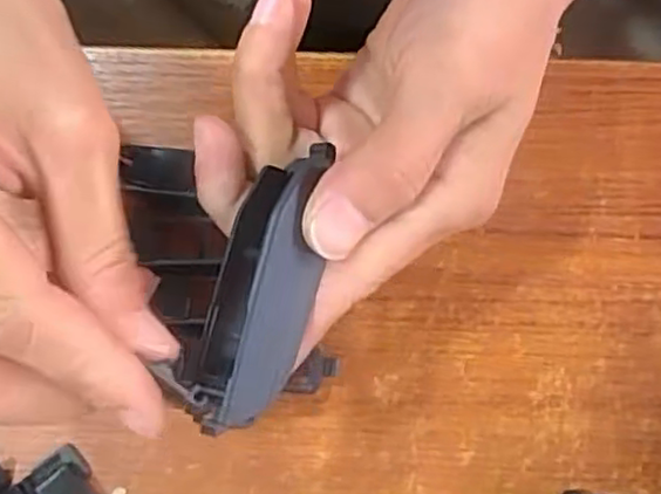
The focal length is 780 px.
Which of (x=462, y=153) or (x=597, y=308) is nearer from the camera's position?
(x=462, y=153)

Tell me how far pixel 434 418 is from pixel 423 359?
19 millimetres

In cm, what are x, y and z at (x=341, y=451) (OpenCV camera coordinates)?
(0.4, 6.6, 25.3)

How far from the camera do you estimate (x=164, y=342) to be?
6.74 inches

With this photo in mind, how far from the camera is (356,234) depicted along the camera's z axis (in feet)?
0.618

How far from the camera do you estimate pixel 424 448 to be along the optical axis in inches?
10.00

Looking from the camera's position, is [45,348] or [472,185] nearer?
[45,348]

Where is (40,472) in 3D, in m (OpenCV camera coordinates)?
(-0.091, 0.070, 0.245)

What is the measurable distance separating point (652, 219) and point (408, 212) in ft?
0.390

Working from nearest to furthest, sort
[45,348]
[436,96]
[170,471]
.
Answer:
[45,348], [436,96], [170,471]

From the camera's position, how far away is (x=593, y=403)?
0.847 ft

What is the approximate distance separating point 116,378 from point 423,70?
9.8cm

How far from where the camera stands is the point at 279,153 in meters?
0.205

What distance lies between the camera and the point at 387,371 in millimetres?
258

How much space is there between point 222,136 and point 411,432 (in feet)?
0.390

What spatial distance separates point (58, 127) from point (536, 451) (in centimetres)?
18.0

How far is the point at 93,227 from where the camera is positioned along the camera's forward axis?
0.550 ft

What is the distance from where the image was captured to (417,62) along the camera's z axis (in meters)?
0.185

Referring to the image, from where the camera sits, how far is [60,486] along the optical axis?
0.242 m

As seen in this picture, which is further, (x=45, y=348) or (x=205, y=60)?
(x=205, y=60)

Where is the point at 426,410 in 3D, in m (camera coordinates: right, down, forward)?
(0.031, 0.053, 0.256)

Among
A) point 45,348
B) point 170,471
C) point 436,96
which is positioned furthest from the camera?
point 170,471

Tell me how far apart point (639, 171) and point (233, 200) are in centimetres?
15.0
